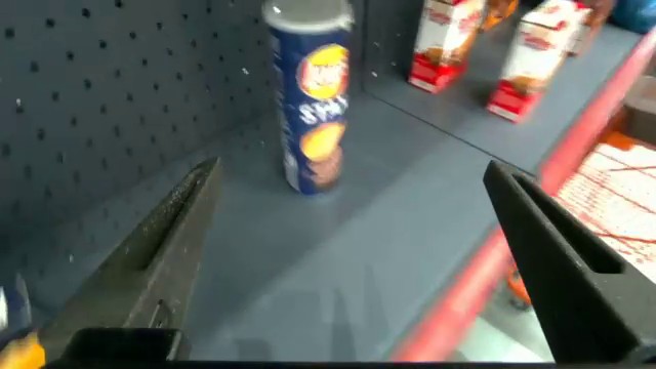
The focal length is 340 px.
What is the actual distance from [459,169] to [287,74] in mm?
244

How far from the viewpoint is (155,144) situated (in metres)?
0.333

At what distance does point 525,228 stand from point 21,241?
1.244 ft

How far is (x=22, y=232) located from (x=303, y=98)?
268 mm

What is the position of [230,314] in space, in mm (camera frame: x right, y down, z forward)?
(-86, 110, 304)

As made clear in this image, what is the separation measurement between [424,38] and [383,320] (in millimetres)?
400

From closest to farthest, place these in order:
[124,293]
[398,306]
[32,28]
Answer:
[124,293] → [32,28] → [398,306]

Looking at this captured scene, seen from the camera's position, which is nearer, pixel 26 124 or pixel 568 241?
pixel 568 241

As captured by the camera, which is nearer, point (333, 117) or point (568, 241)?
point (568, 241)

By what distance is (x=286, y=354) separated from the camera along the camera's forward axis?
0.925 feet

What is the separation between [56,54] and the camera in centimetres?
23.7

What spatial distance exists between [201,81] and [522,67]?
394mm

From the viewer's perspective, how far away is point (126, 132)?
0.306 meters

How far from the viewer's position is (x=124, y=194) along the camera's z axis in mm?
341

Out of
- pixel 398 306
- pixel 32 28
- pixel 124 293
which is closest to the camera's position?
pixel 124 293

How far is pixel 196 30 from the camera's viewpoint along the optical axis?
11.66 inches

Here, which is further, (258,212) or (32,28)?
(258,212)

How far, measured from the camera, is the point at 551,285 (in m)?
0.087

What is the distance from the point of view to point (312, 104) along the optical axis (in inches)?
12.00

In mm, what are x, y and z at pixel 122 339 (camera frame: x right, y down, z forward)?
(-37, 27, 61)

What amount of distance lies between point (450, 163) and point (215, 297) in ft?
1.012

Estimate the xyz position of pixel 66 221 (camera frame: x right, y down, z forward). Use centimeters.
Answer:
(-24.2, 2.9, 31.4)

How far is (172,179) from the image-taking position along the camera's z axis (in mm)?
374
